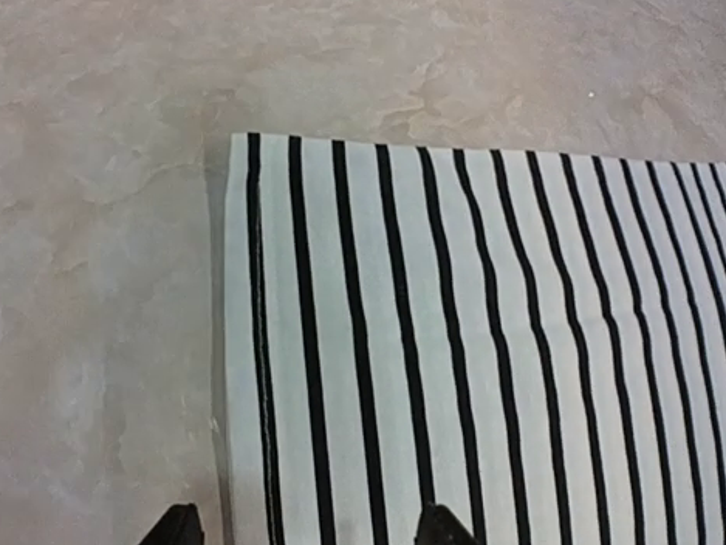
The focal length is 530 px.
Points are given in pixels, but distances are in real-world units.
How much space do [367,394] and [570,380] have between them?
0.085 m

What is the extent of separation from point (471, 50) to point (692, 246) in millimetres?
156

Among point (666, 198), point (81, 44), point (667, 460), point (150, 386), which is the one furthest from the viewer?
point (666, 198)

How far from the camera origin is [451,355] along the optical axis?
20.0cm

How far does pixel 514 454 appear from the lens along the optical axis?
0.191 meters

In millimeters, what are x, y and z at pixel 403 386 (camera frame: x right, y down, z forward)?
(15, 42, 193)

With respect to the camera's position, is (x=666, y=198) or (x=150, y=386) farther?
(x=666, y=198)

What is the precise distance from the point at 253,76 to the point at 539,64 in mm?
155

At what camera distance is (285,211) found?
210 millimetres

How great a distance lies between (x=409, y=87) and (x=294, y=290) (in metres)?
0.116

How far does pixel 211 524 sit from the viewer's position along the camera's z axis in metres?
0.165

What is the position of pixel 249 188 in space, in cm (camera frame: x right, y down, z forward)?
(-4.6, -3.5, 21.1)

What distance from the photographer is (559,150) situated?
0.245 metres

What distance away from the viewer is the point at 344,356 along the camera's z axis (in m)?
0.194

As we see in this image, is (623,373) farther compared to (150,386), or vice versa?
(623,373)

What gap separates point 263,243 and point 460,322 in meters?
0.083

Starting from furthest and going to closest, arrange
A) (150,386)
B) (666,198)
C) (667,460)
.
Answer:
1. (666,198)
2. (667,460)
3. (150,386)

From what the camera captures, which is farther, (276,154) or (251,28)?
(251,28)

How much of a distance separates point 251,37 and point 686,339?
258mm

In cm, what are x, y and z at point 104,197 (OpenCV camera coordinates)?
(-10.7, -3.1, 19.9)

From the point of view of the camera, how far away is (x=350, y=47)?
0.247 metres

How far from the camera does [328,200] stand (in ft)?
0.706

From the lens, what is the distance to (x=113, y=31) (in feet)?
0.753
